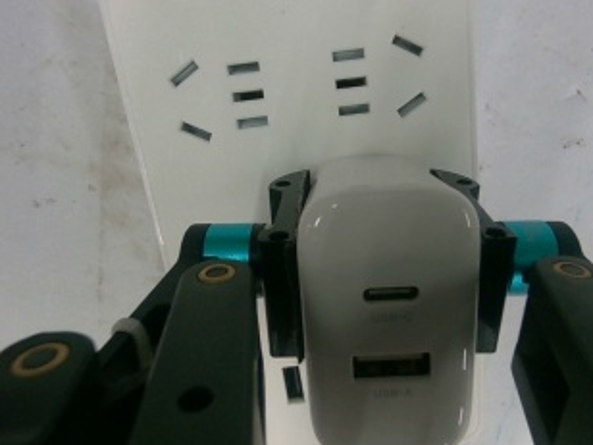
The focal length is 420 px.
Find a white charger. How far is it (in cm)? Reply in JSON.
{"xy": [389, 249], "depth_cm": 7.1}
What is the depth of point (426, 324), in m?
0.074
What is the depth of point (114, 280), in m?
0.145
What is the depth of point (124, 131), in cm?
13.1
